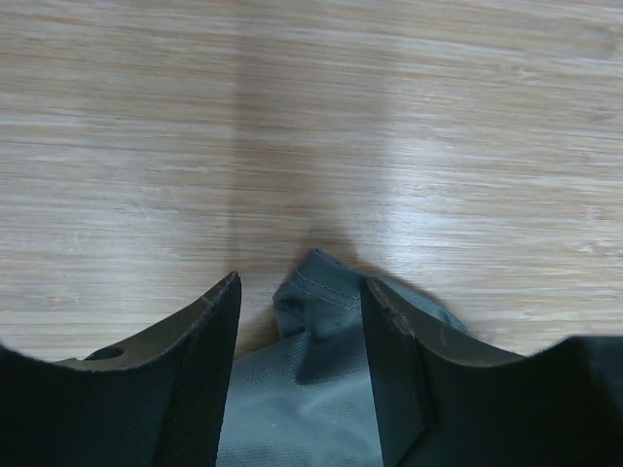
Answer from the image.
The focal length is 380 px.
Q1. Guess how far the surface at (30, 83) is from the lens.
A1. 12.0 centimetres.

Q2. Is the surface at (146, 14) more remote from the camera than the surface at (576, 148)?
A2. No.

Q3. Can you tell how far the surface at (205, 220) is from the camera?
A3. 14.3 centimetres.

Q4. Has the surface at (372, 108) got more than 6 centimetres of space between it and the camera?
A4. Yes.

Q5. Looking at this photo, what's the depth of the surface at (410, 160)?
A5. 14.4 centimetres.

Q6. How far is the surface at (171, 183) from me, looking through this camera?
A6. 13.6 centimetres.

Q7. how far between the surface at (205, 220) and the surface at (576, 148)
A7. 14.9 centimetres.

